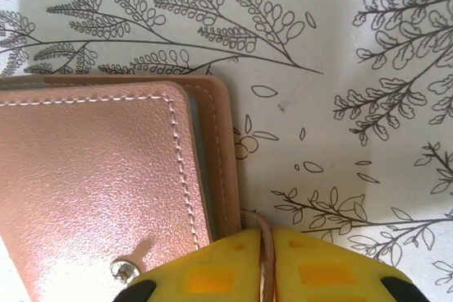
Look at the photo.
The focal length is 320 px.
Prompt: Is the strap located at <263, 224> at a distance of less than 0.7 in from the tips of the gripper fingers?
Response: Yes.

